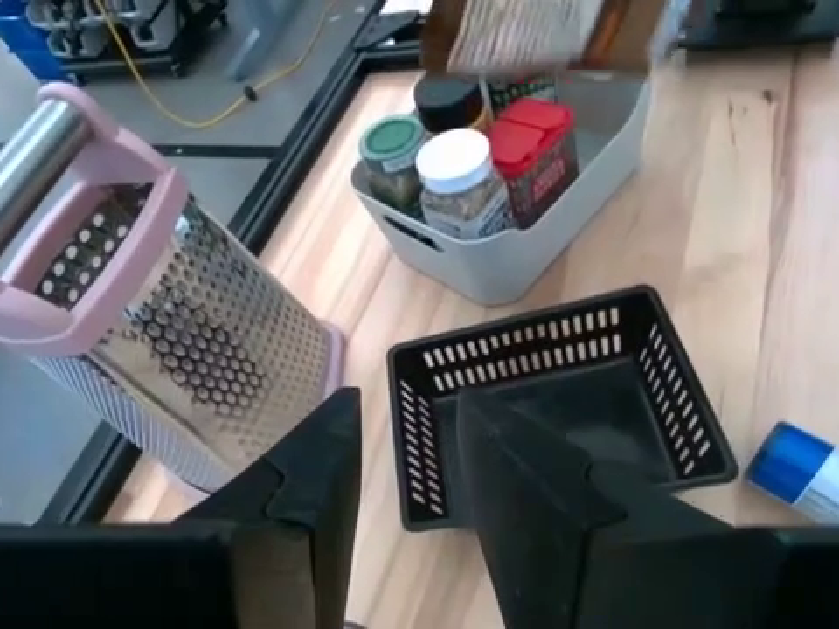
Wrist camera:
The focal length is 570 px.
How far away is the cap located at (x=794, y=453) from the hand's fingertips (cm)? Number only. 24.7
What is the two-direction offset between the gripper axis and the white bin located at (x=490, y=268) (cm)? right by 7.2, down by 3.8
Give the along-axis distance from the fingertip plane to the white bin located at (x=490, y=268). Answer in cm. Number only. 25.9
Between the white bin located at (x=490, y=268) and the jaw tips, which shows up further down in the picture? the jaw tips
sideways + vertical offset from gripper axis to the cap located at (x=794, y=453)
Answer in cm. right by 19.1, down by 9.2
